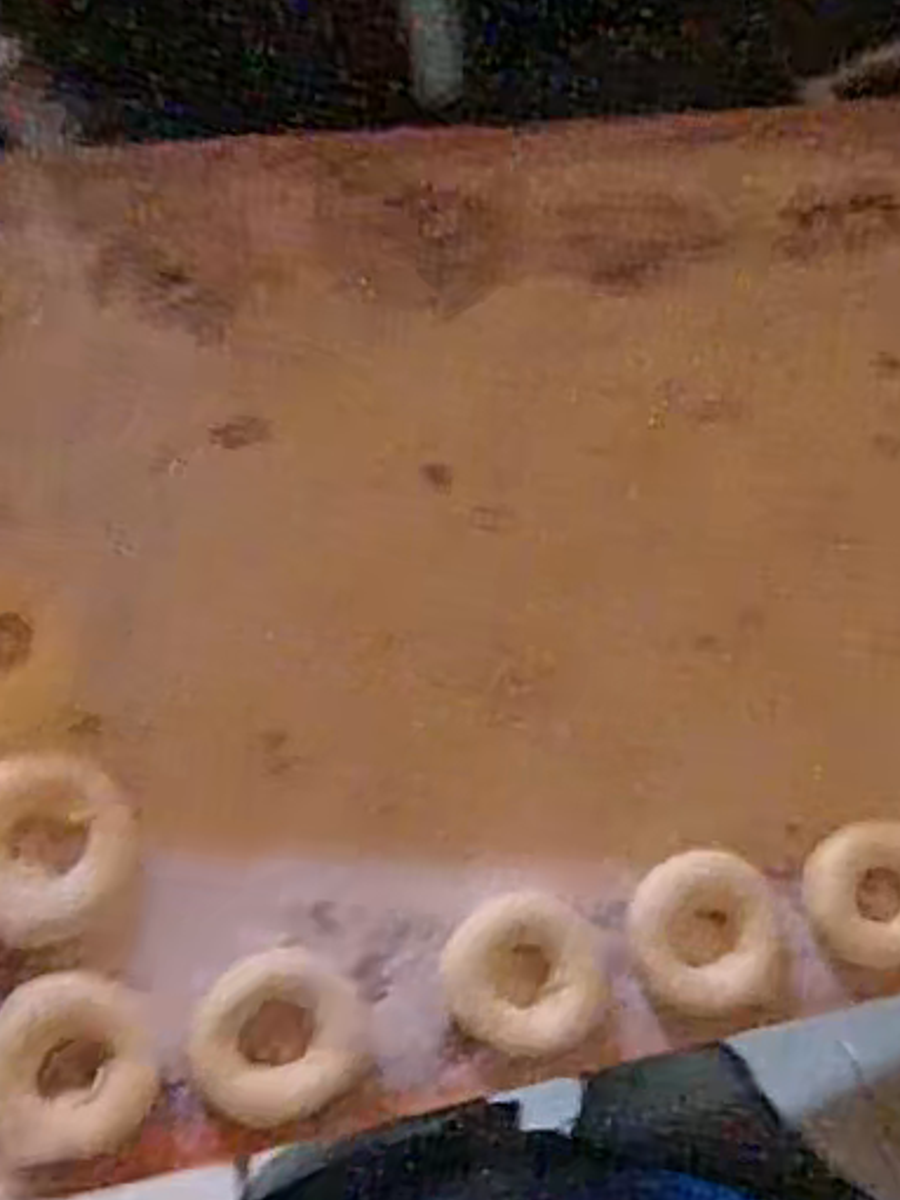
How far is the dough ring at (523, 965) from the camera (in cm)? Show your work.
Edge pixels: (438, 975), (608, 975)
Physical size ~ 7.1 cm
Size in the image = 608 - 438 = 170 px
Focal length ~ 1330 px
Distance from the camera = focal length * physical size / size in the image = 1330 * 7.1 / 170 = 55.5 cm
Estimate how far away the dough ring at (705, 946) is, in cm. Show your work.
Edge pixels: (705, 849), (705, 1023)
Physical size ~ 7.5 cm
Size in the image = 1023 - 849 = 174 px
Distance from the camera = focal length * physical size / size in the image = 1330 * 7.5 / 174 = 57.3 cm
